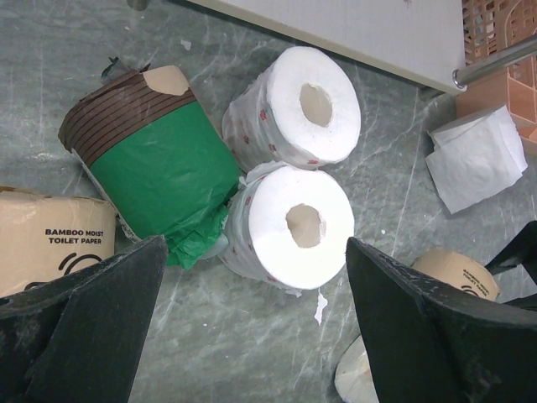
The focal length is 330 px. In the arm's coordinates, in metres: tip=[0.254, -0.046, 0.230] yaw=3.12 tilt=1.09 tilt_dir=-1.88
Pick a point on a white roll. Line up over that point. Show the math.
White roll: at (295, 117)
Where the gripper would land: (193, 248)
Error right in the picture: about 0.080 m
Error up in the picture: about 0.118 m
Picture right, in the arm's axes = (cos(yaw), sin(yaw)) = (cos(3.12), sin(3.12)) = (-1.000, 0.022)
Picture up, in the arm's axes = (-sin(yaw), cos(yaw)) = (-0.022, -1.000)
Move = error right * picture right + error up * picture up = 0.080 * (-1.000, 0.022) + 0.118 * (-0.022, -1.000) = (-0.083, -0.116) m
New position = tip + move = (0.254, -0.046) + (-0.083, -0.116) = (0.171, -0.162) m
Length of the move = sqrt((-0.083)^2 + (-0.116)^2) = 0.143 m
Already lined up (within 0.02 m)? 0.143 >= 0.02, so no
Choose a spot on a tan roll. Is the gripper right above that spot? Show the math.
Tan roll: at (451, 268)
Where the gripper would land: (193, 248)
Error right in the picture: about 0.336 m
Error up in the picture: about -0.023 m
Picture right, in the arm's axes = (cos(yaw), sin(yaw)) = (cos(3.12), sin(3.12)) = (-1.000, 0.022)
Picture up, in the arm's axes = (-sin(yaw), cos(yaw)) = (-0.022, -1.000)
Move = error right * picture right + error up * picture up = 0.336 * (-1.000, 0.022) + (-0.023) * (-0.022, -1.000) = (-0.335, 0.030) m
New position = tip + move = (0.254, -0.046) + (-0.335, 0.030) = (-0.081, -0.016) m
Length of the move = sqrt((-0.335)^2 + 0.030^2) = 0.336 m
Lined up (within 0.02 m)? 0.336 >= 0.02, so no
